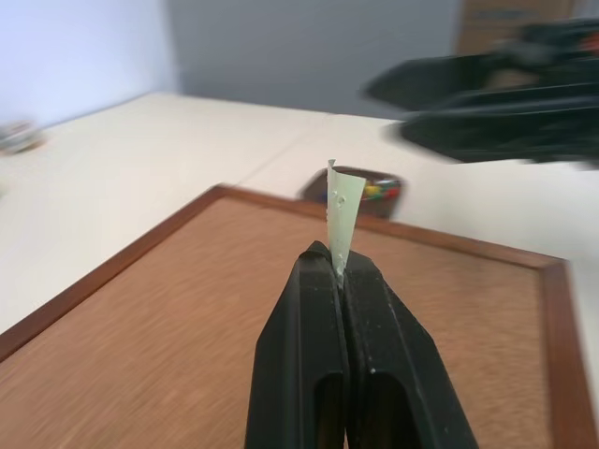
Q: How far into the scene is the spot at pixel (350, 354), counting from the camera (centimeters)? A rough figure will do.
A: Estimated at 6 cm.
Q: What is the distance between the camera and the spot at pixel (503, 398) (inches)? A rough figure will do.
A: It's about 7 in away.
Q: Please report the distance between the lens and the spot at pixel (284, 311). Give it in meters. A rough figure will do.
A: Maybe 0.07 m.
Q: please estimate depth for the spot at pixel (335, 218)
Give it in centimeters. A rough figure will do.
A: Approximately 8 cm.
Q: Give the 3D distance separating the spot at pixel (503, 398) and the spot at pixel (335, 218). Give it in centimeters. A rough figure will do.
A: Around 15 cm.
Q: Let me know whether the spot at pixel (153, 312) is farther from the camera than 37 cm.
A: no
